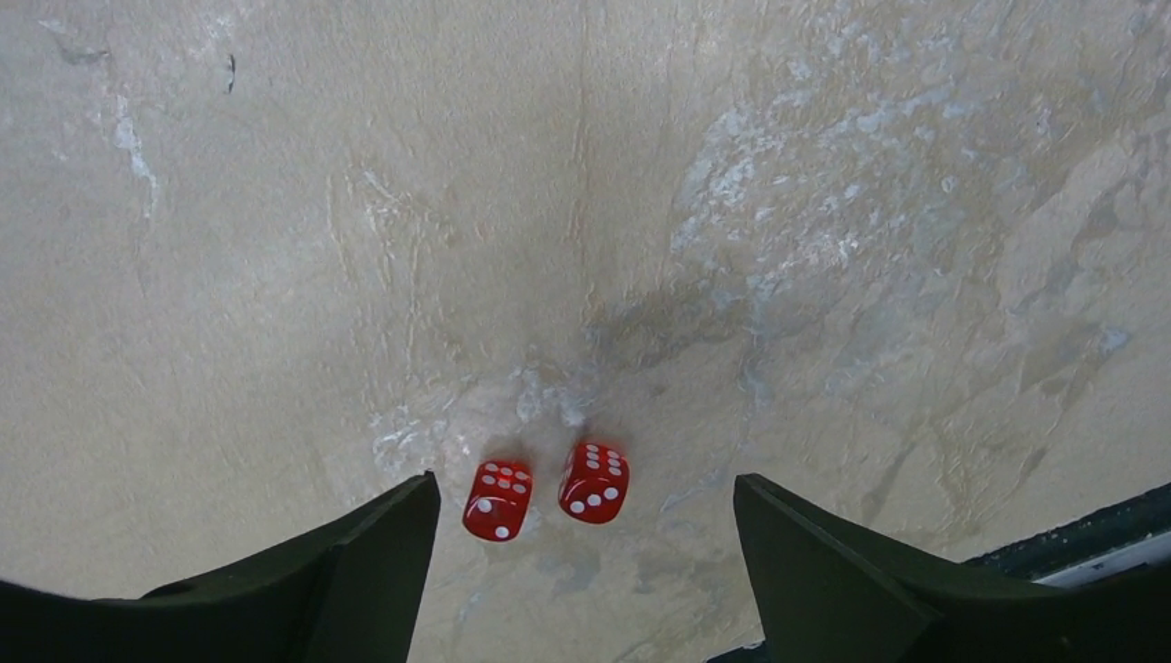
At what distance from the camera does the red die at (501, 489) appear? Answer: 176 millimeters.
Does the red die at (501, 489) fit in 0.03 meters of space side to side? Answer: Yes.
